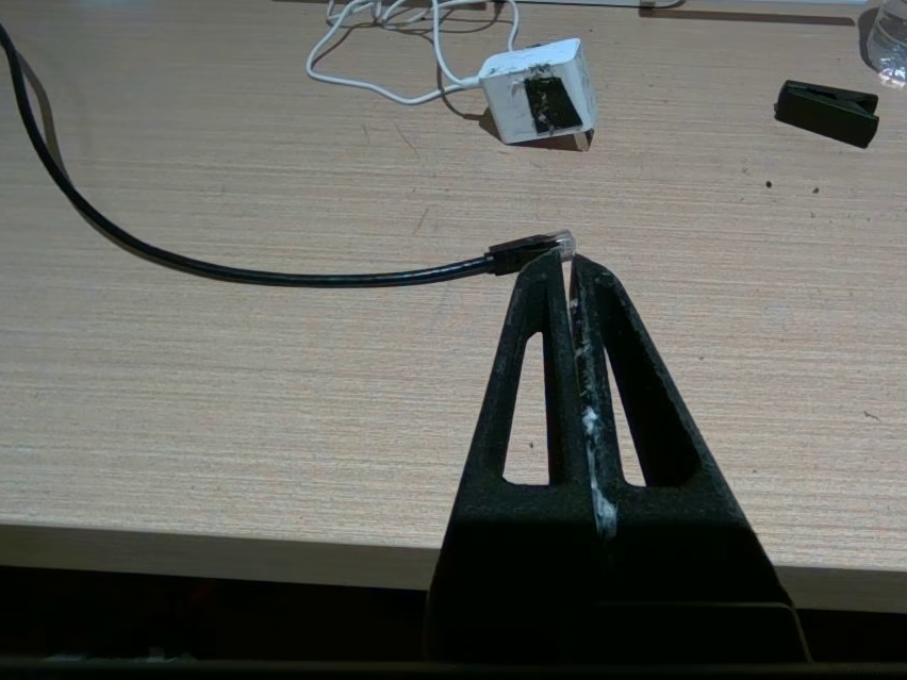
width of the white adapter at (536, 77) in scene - 6 centimeters.
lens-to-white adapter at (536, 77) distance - 39 centimeters.
